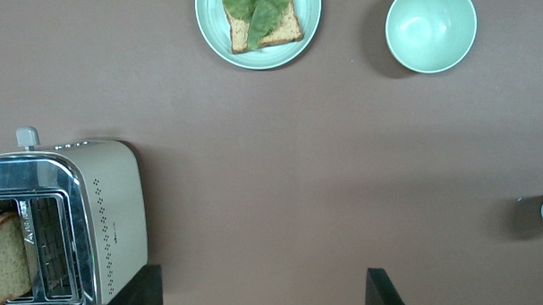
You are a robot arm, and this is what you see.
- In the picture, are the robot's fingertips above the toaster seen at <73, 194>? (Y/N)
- N
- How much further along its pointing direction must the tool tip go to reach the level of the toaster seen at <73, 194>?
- About 270 mm
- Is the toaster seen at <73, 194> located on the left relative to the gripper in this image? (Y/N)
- Y
